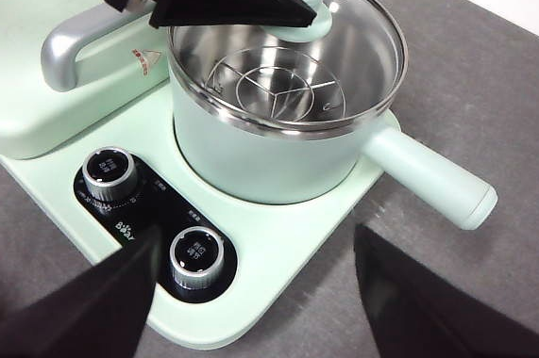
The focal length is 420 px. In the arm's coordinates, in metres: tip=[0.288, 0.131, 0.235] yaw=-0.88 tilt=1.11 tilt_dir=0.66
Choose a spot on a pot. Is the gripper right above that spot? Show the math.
Pot: at (264, 129)
Going straight down, the gripper lands: below the image
Error right in the image ≈ 0.008 m
Error up in the image ≈ 0.104 m
Image right, in the arm's axes = (cos(yaw), sin(yaw)) = (cos(-0.88), sin(-0.88)) = (0.637, -0.771)
Image up, in the arm's axes = (-sin(yaw), cos(yaw)) = (0.771, 0.637)
Move = error right × image right + error up × image up = 0.008 × (0.637, -0.771) + 0.104 × (0.771, 0.637) = (0.085, 0.060) m
New position = tip + move = (0.288, 0.131) + (0.085, 0.060) = (0.373, 0.191) m
Length of the move = √(0.085² + 0.060²) = 0.104 m
Lined up (within 0.02 m)? 0.104 ≥ 0.02, so no
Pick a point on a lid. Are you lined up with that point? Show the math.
Lid: at (312, 89)
Going straight down, the gripper lands: below the image
Error right in the image ≈ 0.052 m
Error up in the image ≈ 0.195 m
Image right, in the arm's axes = (cos(yaw), sin(yaw)) = (cos(-0.88), sin(-0.88)) = (0.637, -0.771)
Image up, in the arm's axes = (-sin(yaw), cos(yaw)) = (0.771, 0.637)
Move = error right × image right + error up × image up = 0.052 × (0.637, -0.771) + 0.195 × (0.771, 0.637) = (0.183, 0.084) m
New position = tip + move = (0.288, 0.131) + (0.183, 0.084) = (0.471, 0.215) m
Length of the move = √(0.183² + 0.084²) = 0.201 m
Lined up (within 0.02 m)? 0.201 ≥ 0.02, so no
